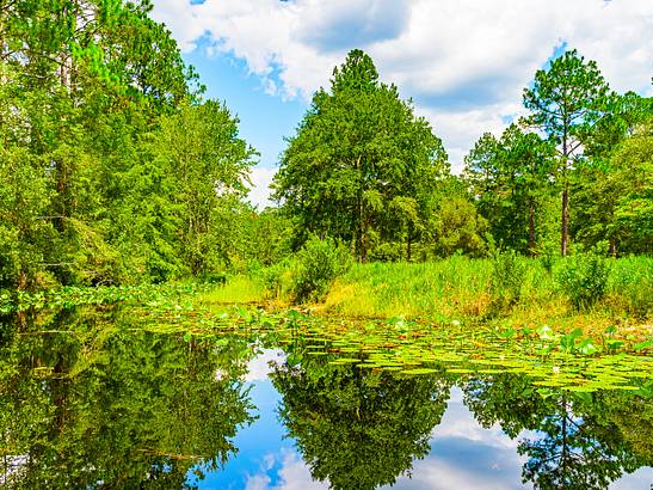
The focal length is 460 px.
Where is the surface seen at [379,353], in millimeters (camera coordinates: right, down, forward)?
(694, 1412, 5932)

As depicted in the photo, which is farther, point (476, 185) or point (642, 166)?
point (476, 185)

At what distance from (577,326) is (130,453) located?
314 inches

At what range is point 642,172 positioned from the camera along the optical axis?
22.9 metres

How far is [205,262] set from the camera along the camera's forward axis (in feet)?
83.5

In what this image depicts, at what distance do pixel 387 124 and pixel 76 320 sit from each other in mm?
19894

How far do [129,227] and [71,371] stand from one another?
51.2ft

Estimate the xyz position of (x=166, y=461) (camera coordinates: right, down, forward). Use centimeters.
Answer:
(-89, 121, 261)

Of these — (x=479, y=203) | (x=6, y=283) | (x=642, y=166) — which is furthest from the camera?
(x=479, y=203)

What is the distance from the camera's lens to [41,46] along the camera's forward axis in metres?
13.9

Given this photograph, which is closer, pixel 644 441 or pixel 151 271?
pixel 644 441

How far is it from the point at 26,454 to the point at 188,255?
23.1 meters

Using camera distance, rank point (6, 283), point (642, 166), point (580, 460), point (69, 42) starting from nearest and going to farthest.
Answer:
point (580, 460) < point (69, 42) < point (6, 283) < point (642, 166)

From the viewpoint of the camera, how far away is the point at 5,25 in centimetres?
1442

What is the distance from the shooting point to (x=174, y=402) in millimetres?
3870

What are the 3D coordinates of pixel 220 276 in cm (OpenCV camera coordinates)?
(-563, 169, 2469)

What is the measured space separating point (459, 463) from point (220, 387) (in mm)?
2513

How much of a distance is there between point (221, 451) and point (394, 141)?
23913 mm

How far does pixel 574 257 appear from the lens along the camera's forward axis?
10231mm

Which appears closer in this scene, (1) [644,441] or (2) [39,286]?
(1) [644,441]

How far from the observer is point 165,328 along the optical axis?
28.4ft

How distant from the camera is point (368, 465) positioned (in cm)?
266

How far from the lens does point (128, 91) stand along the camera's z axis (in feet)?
26.2
